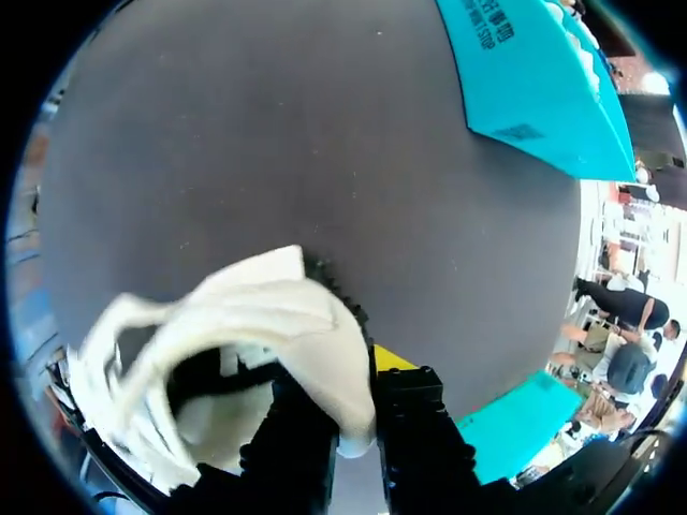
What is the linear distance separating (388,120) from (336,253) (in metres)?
0.119

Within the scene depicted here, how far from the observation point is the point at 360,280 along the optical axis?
18.5cm

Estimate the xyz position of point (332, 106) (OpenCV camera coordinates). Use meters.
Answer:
(-0.021, -0.124, 0.146)

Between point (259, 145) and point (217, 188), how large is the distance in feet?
0.148

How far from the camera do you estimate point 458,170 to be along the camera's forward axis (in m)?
0.184

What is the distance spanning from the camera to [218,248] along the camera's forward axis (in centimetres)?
15.0

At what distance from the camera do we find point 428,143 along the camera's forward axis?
171 millimetres

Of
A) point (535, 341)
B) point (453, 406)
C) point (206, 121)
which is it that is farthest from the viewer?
point (535, 341)

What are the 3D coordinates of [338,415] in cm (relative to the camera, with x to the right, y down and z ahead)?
(-0.7, 5.3, 6.7)

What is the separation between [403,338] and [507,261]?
0.500ft

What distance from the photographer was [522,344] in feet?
0.924

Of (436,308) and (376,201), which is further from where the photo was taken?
(436,308)

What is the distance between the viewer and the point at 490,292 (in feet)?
0.746

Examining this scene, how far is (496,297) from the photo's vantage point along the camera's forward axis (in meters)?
0.233

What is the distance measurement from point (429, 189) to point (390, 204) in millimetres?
40

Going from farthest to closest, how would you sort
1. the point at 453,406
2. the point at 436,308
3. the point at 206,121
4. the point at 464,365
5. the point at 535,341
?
1. the point at 535,341
2. the point at 453,406
3. the point at 464,365
4. the point at 436,308
5. the point at 206,121

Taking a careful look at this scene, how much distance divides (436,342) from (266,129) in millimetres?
256

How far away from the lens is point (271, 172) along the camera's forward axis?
0.485 feet

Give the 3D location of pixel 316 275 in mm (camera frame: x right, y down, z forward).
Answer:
(-33, 9, 173)

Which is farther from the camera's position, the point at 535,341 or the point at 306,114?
the point at 535,341

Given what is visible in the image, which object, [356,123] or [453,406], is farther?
[453,406]

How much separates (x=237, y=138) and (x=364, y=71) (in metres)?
0.120

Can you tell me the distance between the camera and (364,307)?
0.191 metres
